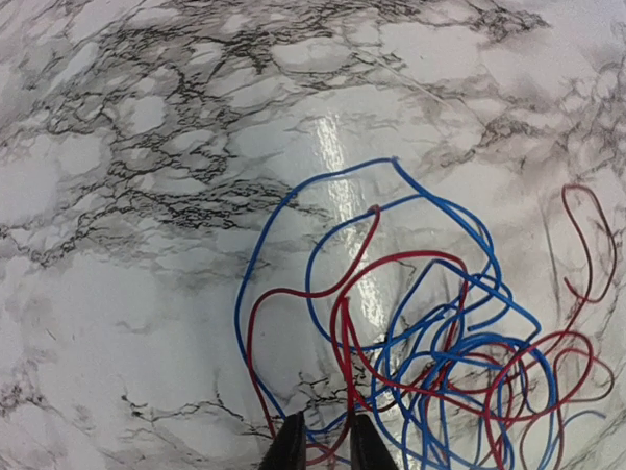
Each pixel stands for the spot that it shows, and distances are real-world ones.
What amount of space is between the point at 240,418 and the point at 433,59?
205 millimetres

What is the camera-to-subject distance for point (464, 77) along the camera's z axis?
0.16 metres

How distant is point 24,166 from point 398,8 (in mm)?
237

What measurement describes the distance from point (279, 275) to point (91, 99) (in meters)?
0.15

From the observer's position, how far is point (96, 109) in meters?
0.16

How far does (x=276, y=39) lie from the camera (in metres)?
0.17

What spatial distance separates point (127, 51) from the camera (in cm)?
16.6

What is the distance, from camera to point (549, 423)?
0.14 metres

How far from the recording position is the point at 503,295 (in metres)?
0.15

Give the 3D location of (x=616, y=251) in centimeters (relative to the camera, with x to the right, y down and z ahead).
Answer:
(17.9, 0.8, 15.4)

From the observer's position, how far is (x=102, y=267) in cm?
15.5

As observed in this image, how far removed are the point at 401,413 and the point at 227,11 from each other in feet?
0.75

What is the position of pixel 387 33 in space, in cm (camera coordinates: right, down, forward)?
(3.9, -10.9, 16.6)

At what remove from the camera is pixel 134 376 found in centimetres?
15.0

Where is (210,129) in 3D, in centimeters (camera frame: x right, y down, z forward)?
(-4.9, -5.1, 16.1)

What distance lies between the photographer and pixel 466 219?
15.6 centimetres

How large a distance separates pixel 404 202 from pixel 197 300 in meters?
0.10

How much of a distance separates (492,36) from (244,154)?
15.8 centimetres
